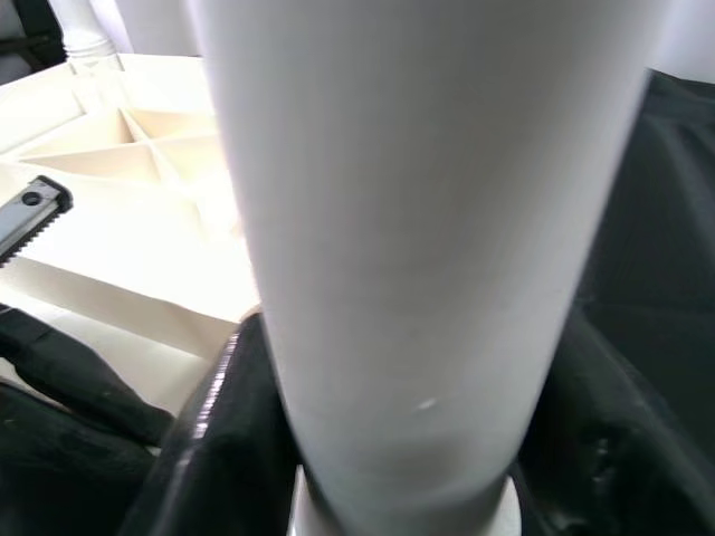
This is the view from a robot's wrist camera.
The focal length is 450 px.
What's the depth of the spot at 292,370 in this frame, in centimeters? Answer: 5.5 centimeters
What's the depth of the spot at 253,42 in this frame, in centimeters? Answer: 4.5 centimeters
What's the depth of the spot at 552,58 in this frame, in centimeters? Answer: 4.2 centimeters
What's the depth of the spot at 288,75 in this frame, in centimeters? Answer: 4.6 centimeters
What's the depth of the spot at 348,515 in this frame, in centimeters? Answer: 6.2 centimeters
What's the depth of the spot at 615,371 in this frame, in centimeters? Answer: 5.9 centimeters
